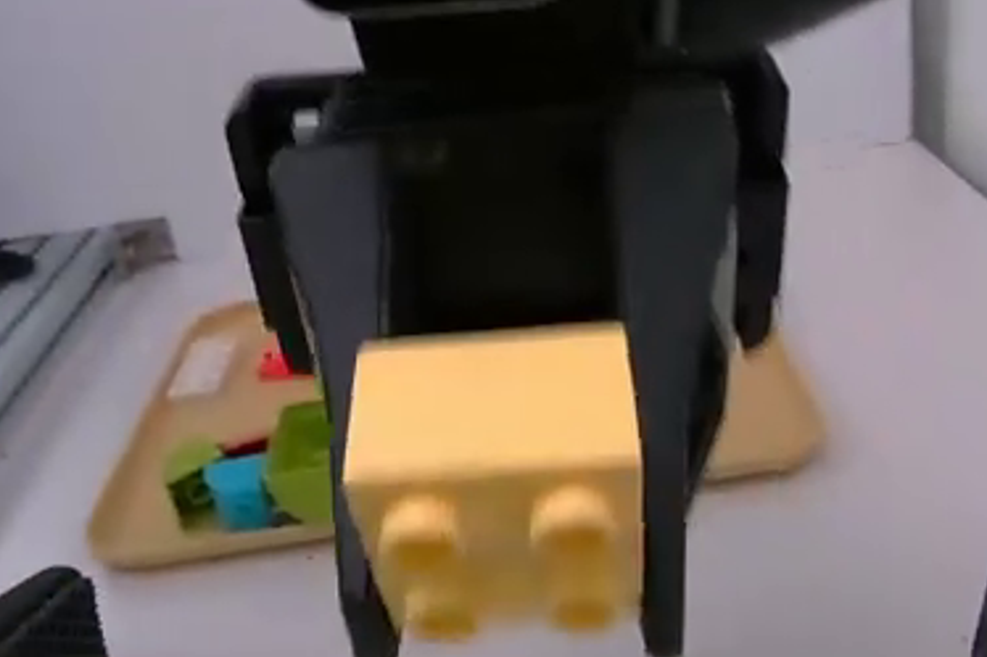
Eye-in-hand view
Query: Tell me how wide the light yellow block is. I need it in centimetres. No need to be exact.
Result: 3 centimeters
